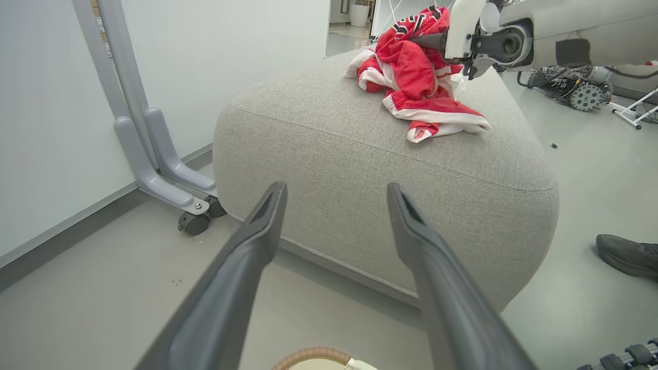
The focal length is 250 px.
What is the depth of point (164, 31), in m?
0.551
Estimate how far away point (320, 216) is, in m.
0.391
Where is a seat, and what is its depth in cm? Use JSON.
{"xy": [369, 174], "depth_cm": 33.7}
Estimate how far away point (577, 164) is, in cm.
109.2
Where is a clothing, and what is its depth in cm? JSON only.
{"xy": [421, 87], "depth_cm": 34.7}
